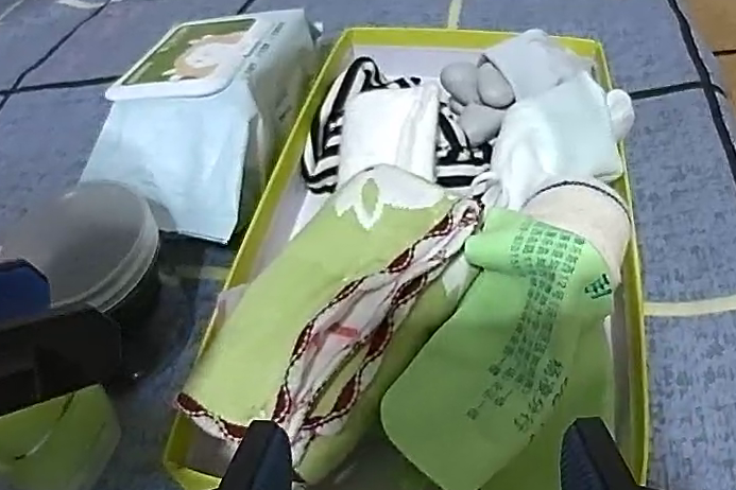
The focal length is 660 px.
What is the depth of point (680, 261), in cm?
27.8
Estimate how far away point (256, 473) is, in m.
0.100
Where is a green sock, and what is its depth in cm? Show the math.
Pixel: (485, 385)
Opposite edges: (430, 478), (565, 230)
Size in the image = √((565 − 430)² + (478 − 230)²) = 282 px
True size ≈ 8.5 cm
Distance = focal length × true size ÷ size in the image = 660 × 8.5 ÷ 282 = 19.9 cm
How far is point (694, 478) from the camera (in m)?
0.212
